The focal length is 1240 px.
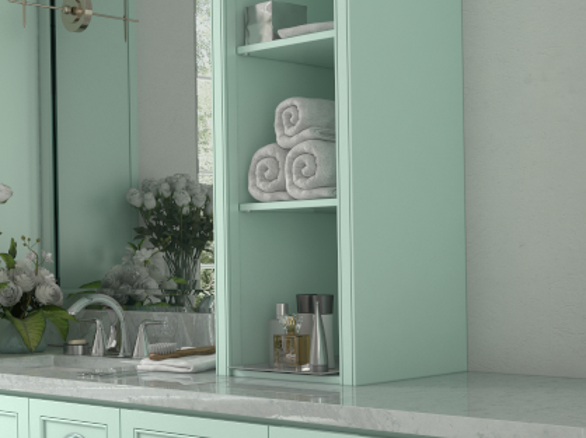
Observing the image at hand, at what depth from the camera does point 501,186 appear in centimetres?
318

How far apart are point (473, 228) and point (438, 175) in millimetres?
179

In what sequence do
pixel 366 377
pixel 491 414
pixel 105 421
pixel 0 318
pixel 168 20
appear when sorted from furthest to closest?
pixel 0 318, pixel 168 20, pixel 105 421, pixel 366 377, pixel 491 414

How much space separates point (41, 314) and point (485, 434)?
218cm

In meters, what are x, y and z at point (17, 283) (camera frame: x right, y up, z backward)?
(-0.91, -0.22, -4.20)

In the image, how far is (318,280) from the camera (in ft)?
11.5

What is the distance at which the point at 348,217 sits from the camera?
117 inches

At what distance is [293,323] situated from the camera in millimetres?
7602

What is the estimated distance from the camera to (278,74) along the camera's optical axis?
11.2ft

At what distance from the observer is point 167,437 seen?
3.00m

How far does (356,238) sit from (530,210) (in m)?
0.48

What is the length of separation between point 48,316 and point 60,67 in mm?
909

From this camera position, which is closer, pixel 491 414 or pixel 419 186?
pixel 491 414

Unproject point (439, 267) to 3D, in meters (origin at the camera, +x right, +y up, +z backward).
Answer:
(0.38, -0.13, -3.18)

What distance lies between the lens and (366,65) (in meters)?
3.00

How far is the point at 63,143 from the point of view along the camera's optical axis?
455 centimetres

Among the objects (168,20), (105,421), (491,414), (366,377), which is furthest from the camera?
(168,20)

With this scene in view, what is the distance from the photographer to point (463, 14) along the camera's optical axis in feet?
10.7

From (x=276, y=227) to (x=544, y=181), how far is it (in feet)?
2.47

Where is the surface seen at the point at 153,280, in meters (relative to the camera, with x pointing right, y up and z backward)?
(-0.46, -0.21, -4.18)

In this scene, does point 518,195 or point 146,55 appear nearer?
point 518,195

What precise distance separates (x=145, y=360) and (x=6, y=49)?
1.58 m

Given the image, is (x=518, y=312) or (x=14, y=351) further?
(x=14, y=351)
